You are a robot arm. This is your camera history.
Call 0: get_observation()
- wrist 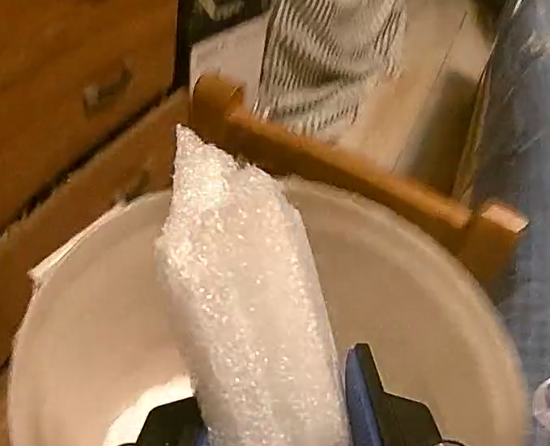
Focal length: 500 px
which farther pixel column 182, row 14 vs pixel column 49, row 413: pixel column 182, row 14
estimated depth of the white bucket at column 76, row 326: 24 cm
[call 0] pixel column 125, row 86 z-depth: 69 cm
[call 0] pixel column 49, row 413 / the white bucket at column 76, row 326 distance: 5 cm
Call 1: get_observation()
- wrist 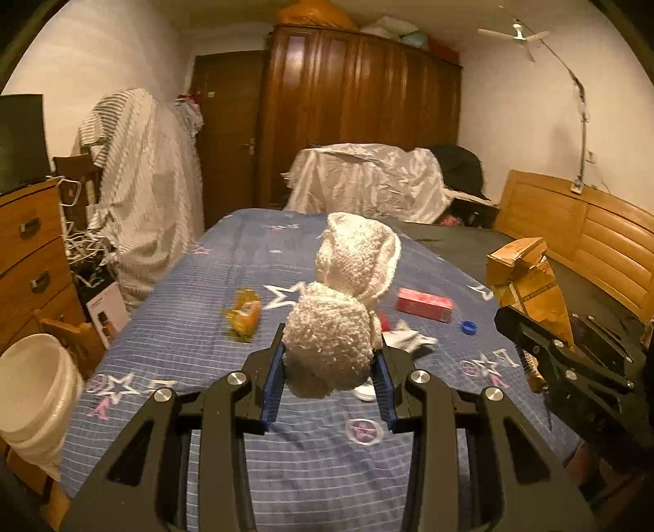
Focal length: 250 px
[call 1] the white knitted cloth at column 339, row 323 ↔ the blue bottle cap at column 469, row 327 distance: 48 cm
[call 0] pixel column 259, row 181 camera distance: 10 cm
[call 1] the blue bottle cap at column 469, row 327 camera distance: 46 cm
